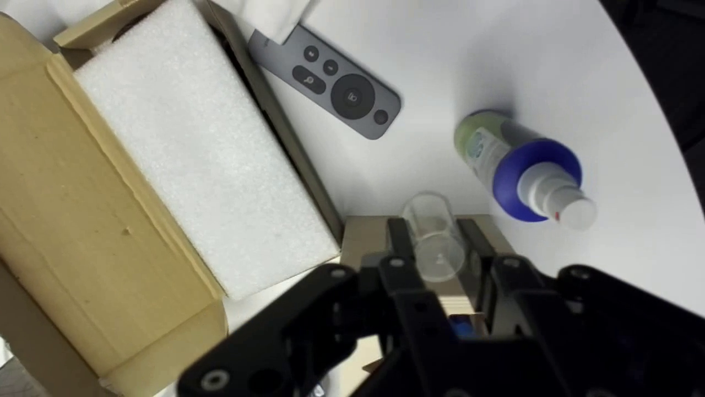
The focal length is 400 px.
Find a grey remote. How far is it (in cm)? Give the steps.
Pixel: (304, 62)
Opposite edges: (280, 45), (391, 122)
Size in the image = √((391 - 280)² + (122 - 45)²) = 135 px
Real size ≈ 11.5 cm
Distance from the camera = focal length · real size / size in the image = 400 · 11.5 / 135 = 34.1 cm
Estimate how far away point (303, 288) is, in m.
0.112
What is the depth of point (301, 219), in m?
0.342
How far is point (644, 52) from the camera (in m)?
1.028
